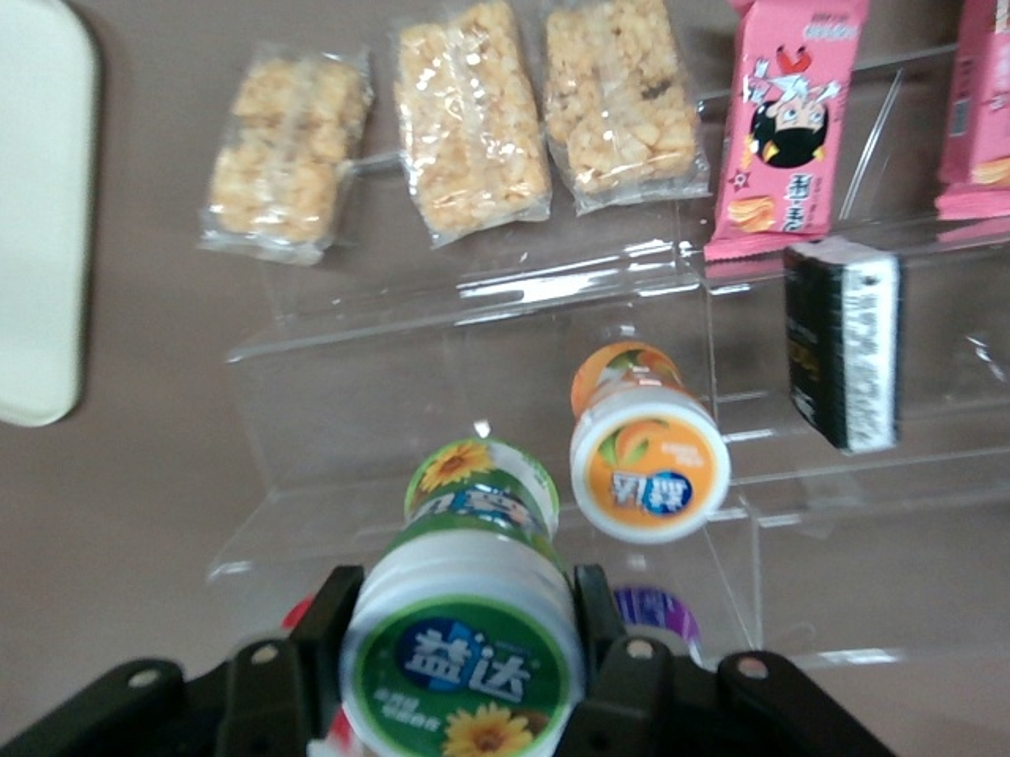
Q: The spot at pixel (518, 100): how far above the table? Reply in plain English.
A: Its height is 1.6 in.
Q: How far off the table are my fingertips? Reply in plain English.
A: The tips are 9.2 in up.
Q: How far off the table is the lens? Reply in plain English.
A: It's 14.3 in up.
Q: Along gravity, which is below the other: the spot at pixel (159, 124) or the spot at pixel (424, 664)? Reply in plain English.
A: The spot at pixel (159, 124) is lower.
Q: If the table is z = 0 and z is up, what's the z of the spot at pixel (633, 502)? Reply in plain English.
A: Its height is 6.7 in.
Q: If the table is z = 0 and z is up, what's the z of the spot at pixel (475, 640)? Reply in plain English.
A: It's 10.4 in up.
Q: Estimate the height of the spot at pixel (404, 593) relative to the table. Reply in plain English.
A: It's 10.3 in up.
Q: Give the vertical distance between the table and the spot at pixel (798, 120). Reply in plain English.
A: Its height is 2.6 in.
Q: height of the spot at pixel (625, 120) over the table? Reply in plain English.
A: Its height is 1.9 in.
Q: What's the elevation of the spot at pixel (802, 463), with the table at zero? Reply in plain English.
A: Its height is 0.0 in.
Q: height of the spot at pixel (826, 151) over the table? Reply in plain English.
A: It's 2.6 in up.
